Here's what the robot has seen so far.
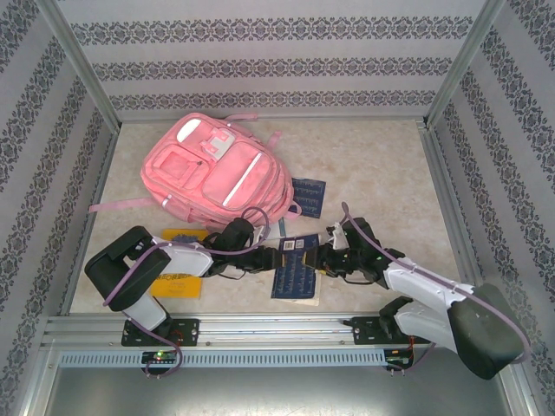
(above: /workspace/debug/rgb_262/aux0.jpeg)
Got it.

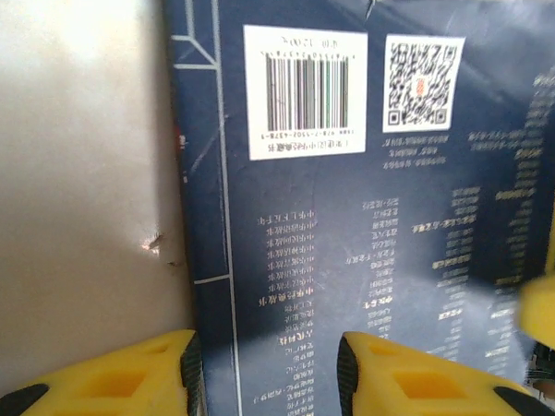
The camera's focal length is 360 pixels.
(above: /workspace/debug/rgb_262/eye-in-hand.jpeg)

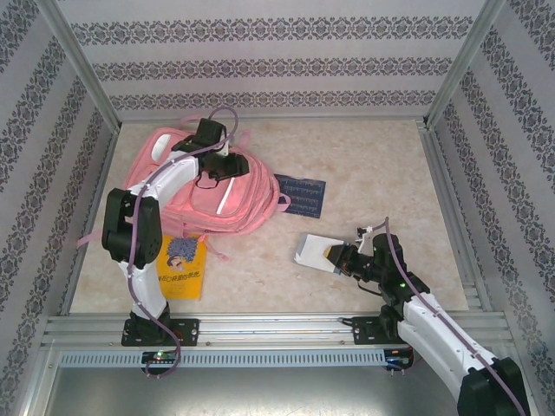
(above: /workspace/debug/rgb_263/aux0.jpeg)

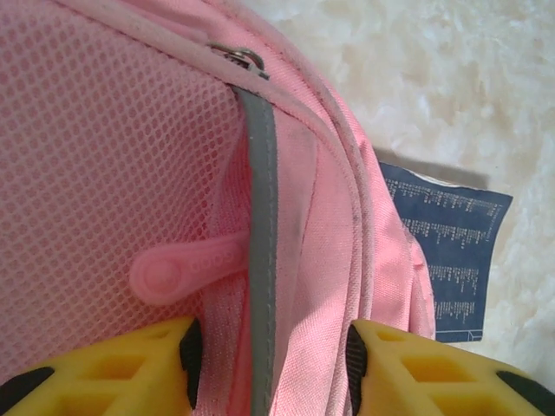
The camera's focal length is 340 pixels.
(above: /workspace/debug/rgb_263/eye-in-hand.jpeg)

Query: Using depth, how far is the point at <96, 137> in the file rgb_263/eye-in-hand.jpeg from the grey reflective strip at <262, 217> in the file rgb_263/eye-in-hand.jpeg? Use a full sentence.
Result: From the point at <96, 137> in the file rgb_263/eye-in-hand.jpeg to the grey reflective strip at <262, 217> in the file rgb_263/eye-in-hand.jpeg it is 0.044 metres.
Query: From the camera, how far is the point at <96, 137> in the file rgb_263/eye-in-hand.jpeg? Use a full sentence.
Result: The distance from the camera to the point at <96, 137> in the file rgb_263/eye-in-hand.jpeg is 0.079 metres.
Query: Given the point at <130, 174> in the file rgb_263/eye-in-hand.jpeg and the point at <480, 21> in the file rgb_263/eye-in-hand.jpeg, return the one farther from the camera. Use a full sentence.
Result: Of the point at <130, 174> in the file rgb_263/eye-in-hand.jpeg and the point at <480, 21> in the file rgb_263/eye-in-hand.jpeg, the camera is farther from the point at <480, 21> in the file rgb_263/eye-in-hand.jpeg.
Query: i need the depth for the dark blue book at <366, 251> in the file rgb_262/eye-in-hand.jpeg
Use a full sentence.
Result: The depth at the dark blue book at <366, 251> in the file rgb_262/eye-in-hand.jpeg is 0.104 metres.
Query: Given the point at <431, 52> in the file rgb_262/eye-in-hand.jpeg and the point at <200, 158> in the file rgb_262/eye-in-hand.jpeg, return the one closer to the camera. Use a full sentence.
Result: Depth-wise, of the point at <431, 52> in the file rgb_262/eye-in-hand.jpeg and the point at <200, 158> in the file rgb_262/eye-in-hand.jpeg, the nearer is the point at <200, 158> in the file rgb_262/eye-in-hand.jpeg.
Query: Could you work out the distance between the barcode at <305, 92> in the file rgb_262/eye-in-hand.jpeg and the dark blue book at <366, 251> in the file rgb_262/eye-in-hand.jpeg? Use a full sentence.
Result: As the crow flies, the barcode at <305, 92> in the file rgb_262/eye-in-hand.jpeg to the dark blue book at <366, 251> in the file rgb_262/eye-in-hand.jpeg is 0.047 metres.
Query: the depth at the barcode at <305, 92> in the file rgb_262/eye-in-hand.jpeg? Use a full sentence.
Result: Seen from the camera, the barcode at <305, 92> in the file rgb_262/eye-in-hand.jpeg lies at a depth of 0.086 metres.
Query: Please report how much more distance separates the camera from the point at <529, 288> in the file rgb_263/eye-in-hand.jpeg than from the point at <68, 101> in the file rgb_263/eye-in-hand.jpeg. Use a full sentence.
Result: Behind the point at <68, 101> in the file rgb_263/eye-in-hand.jpeg, at a greater camera distance, sits the point at <529, 288> in the file rgb_263/eye-in-hand.jpeg, by 0.266 metres.
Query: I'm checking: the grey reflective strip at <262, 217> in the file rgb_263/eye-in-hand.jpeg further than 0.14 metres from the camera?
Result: No.
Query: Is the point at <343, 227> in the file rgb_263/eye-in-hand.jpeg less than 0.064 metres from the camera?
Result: No.
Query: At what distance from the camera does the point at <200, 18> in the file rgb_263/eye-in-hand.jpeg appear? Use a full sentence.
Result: The z-distance from the camera to the point at <200, 18> in the file rgb_263/eye-in-hand.jpeg is 0.103 metres.
